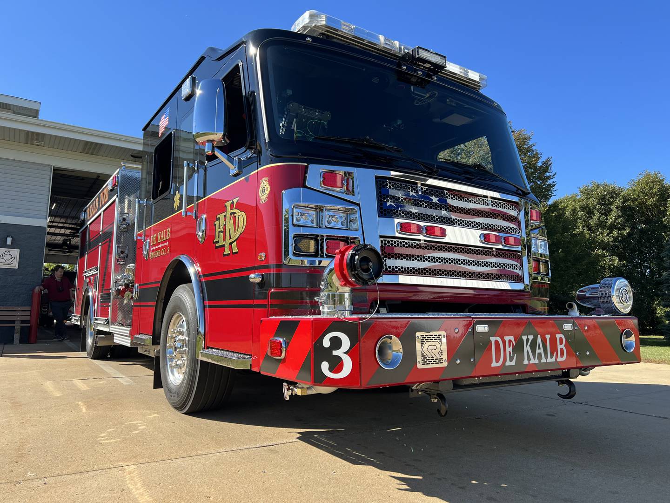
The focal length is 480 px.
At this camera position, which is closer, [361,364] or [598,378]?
[361,364]

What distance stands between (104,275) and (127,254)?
866 millimetres

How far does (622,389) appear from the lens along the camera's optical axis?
225 inches

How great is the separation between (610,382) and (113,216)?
22.6 ft

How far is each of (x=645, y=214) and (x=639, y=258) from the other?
2.50 meters

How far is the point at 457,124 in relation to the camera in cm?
382

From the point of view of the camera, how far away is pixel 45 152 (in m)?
11.6

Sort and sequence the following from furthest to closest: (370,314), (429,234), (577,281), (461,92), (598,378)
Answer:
(577,281), (598,378), (461,92), (429,234), (370,314)

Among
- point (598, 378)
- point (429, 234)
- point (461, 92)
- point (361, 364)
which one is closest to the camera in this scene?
point (361, 364)

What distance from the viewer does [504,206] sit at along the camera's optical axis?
348 cm

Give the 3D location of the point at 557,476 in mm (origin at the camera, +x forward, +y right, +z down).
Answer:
(2674, 1234, 1247)

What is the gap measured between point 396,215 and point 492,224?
0.85 meters

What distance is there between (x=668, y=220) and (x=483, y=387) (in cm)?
2602

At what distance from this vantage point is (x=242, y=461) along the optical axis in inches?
109

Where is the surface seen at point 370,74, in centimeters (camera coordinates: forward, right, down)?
(341, 25, -125)

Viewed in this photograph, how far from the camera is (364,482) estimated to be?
253 cm

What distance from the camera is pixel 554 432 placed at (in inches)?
144

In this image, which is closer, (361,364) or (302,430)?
(361,364)

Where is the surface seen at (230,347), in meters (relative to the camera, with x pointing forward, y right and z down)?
(3.07, -0.67, 0.61)

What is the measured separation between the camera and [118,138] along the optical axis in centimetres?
1159

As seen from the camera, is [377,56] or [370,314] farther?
[377,56]

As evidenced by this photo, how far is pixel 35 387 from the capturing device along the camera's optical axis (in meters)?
5.01

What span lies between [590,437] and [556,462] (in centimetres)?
82
